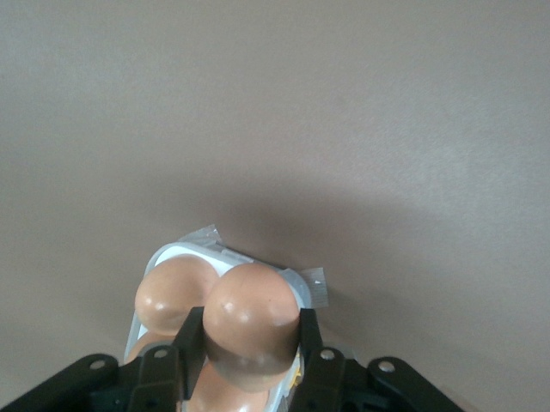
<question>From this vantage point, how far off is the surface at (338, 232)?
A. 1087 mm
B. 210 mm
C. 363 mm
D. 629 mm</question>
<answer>B</answer>
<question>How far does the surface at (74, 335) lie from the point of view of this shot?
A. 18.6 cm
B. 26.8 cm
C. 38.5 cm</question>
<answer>B</answer>
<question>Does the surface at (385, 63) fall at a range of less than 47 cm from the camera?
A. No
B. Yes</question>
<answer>B</answer>
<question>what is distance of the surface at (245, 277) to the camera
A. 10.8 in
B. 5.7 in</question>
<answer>B</answer>
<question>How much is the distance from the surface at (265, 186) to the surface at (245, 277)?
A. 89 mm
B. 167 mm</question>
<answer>A</answer>
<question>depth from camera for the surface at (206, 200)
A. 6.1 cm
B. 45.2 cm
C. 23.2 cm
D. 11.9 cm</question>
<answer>C</answer>
